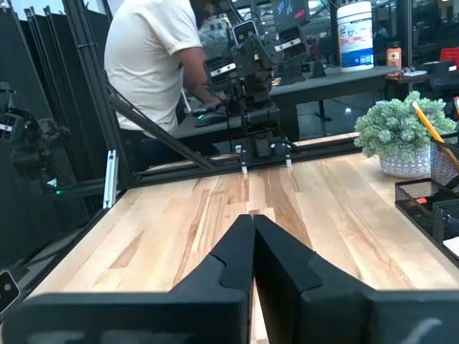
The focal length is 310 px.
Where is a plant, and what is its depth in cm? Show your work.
Position in the image: (394, 134)
Endpoints: (383, 101), (418, 148)
Apparent size = √((418 - 383)² + (148 - 101)²) = 59 px
Real size ≈ 9.9 cm
Depth = focal length × real size / apparent size = 310 × 9.9 / 59 = 52.0 cm
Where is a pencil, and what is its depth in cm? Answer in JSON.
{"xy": [426, 122], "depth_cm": 46.0}
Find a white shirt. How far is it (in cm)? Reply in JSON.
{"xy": [141, 24], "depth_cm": 105.0}
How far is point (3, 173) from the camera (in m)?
2.04
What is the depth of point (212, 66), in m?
0.56
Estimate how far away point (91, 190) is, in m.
0.80
